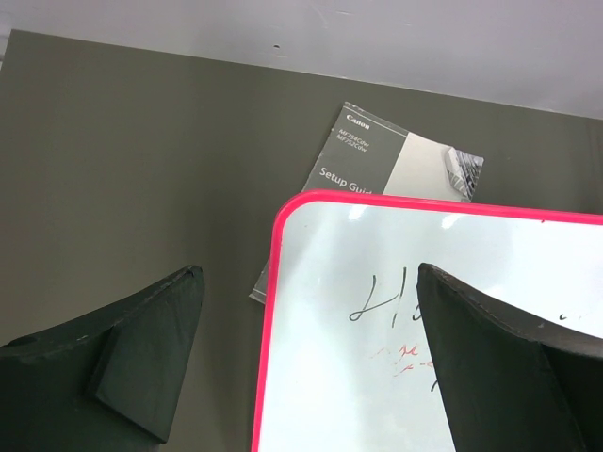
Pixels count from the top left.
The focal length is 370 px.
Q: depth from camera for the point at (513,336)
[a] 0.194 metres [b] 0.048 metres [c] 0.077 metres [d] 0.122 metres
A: [c]
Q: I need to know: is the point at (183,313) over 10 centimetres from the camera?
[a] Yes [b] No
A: [a]
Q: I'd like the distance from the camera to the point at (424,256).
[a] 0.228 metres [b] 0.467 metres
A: [a]
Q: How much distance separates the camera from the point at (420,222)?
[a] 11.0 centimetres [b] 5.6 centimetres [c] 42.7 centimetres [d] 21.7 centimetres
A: [d]
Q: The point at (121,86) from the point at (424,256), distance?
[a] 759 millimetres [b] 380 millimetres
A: [b]
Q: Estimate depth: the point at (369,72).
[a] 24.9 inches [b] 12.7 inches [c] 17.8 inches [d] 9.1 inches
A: [c]
